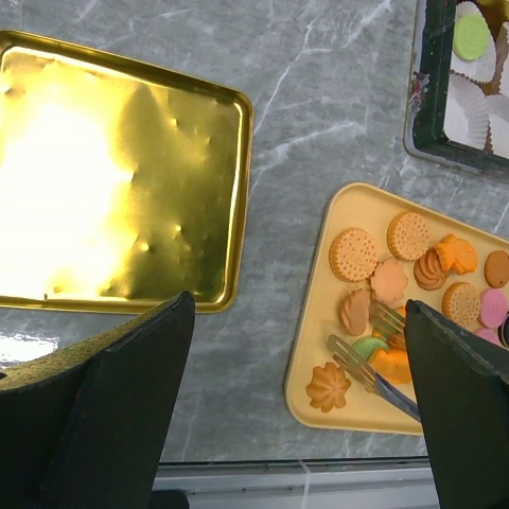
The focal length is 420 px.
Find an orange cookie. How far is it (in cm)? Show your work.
Pixel: (352, 257)
Edges: (353, 228), (353, 281)
Size in the image = 281 - 228 = 53 px
Physical size ≈ 4.8 cm
Depth = focal length · physical size / size in the image = 420 · 4.8 / 53 = 38.0 cm
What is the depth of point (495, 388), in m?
0.07
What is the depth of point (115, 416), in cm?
9.2
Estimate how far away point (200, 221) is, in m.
0.32
